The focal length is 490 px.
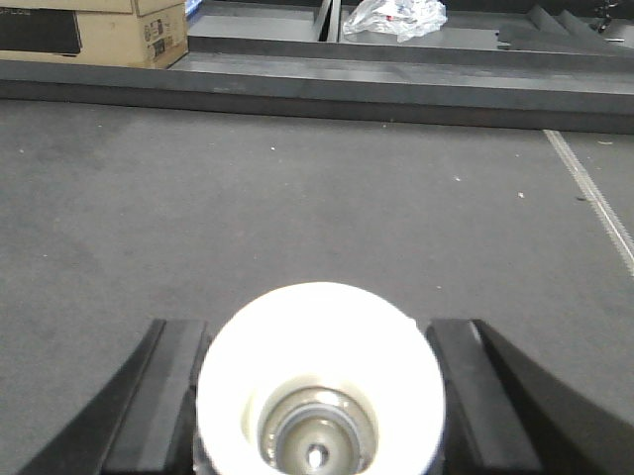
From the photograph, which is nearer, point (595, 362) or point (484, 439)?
point (484, 439)

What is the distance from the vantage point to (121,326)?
547 millimetres

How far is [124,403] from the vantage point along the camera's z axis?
0.08 metres

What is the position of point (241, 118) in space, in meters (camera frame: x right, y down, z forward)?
(-0.141, -0.195, 0.922)

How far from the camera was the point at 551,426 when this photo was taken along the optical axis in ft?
0.24

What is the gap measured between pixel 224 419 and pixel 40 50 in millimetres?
1006

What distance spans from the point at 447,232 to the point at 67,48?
2.440 feet

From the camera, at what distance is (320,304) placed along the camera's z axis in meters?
0.12

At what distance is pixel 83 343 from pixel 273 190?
1.119ft

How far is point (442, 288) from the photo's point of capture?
1.996 ft

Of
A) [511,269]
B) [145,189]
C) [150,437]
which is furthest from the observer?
[145,189]

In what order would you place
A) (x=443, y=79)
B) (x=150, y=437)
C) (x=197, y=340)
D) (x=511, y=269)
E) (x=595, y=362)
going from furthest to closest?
1. (x=443, y=79)
2. (x=511, y=269)
3. (x=595, y=362)
4. (x=197, y=340)
5. (x=150, y=437)

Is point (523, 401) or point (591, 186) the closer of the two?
point (523, 401)

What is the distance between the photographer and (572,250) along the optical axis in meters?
0.67

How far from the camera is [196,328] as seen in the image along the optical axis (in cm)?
10.3

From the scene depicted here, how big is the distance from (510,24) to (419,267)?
4.541 feet

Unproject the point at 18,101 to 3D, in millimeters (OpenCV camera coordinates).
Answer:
(-562, -227, 932)

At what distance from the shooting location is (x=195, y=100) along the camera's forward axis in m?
0.93

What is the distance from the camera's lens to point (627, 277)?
634mm

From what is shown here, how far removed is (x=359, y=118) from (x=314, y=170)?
0.19 m

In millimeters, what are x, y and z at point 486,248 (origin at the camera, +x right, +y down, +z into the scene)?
(231, 37, 667)

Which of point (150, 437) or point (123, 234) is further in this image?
point (123, 234)

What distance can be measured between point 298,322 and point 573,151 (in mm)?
897
